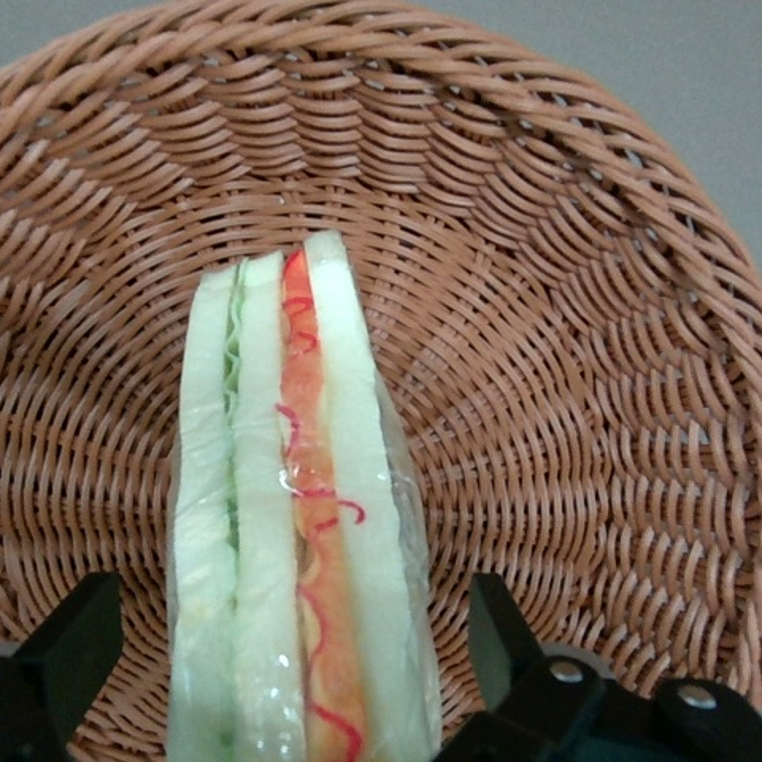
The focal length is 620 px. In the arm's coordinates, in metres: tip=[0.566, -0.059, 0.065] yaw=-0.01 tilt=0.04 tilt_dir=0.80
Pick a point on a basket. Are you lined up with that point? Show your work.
Basket: pixel (586, 361)
Going straight down, the gripper lands at: (299, 586)
Offset right in the picture ~ 0.095 m
Offset up in the picture ~ 0.055 m
Picture right, in the arm's axes = (cos(yaw), sin(yaw)) = (cos(-0.01), sin(-0.01)) = (1.000, -0.010)
Picture up, in the arm's axes = (-sin(yaw), cos(yaw)) = (0.010, 1.000)
Move = offset right * picture right + offset up * picture up = 0.095 * (1.000, -0.010) + 0.055 * (0.010, 1.000) = (0.096, 0.054) m
Target = tip + move = (0.566, -0.059) + (0.096, 0.054) = (0.662, -0.005) m
Distance to move = sqrt(0.096**2 + 0.054**2) = 0.110 m
Lined up (within 0.02 m)? 0.110 >= 0.02, so no
